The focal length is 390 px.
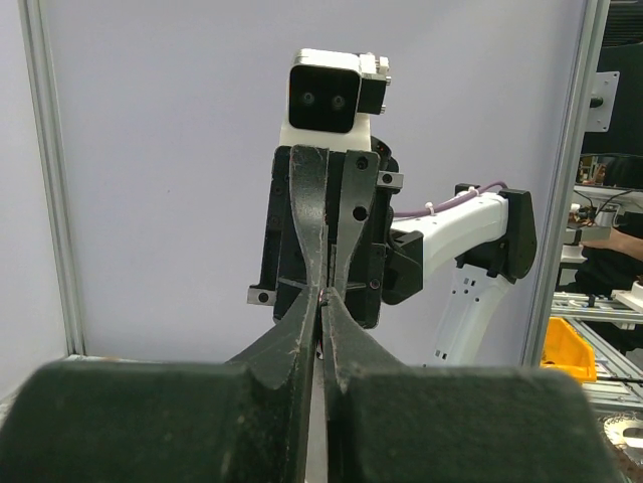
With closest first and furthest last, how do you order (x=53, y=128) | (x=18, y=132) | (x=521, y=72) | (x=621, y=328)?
(x=521, y=72)
(x=18, y=132)
(x=53, y=128)
(x=621, y=328)

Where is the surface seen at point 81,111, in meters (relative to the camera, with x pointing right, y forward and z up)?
(-0.500, 0.797, 0.280)

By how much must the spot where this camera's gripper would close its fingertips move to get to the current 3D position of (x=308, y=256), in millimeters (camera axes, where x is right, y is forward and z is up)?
(-3, 28, 14)

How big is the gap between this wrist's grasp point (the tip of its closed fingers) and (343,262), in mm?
33

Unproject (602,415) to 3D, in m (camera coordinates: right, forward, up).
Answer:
(0.558, 0.773, -0.337)

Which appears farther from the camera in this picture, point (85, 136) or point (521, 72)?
point (85, 136)

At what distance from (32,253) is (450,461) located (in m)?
0.99

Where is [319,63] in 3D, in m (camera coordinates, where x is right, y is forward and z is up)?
(-0.002, 0.219, 0.103)

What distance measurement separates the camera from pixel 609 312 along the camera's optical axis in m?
1.24

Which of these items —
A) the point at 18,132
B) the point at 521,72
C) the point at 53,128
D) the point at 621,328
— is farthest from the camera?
the point at 621,328

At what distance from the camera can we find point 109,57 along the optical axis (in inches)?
30.11

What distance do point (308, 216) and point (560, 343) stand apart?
97.7 centimetres

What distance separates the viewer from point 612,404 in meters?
0.78

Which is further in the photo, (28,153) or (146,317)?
(146,317)

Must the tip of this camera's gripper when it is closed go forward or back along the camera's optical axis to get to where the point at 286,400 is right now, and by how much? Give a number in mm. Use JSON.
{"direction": "back", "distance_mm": 102}

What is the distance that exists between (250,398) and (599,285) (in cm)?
180.4

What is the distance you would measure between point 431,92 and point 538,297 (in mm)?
454

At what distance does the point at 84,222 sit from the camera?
0.86m

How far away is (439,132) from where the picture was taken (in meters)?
0.74

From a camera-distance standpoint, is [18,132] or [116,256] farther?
[116,256]

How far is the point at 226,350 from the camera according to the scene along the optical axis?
90.7cm

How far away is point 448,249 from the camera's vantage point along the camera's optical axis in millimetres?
416

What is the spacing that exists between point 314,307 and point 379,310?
11.0 centimetres

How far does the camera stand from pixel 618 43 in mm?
766

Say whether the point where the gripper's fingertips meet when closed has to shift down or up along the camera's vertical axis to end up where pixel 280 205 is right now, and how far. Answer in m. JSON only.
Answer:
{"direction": "up", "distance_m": 0.042}

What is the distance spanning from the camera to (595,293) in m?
1.45

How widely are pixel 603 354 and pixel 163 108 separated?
119.1 centimetres
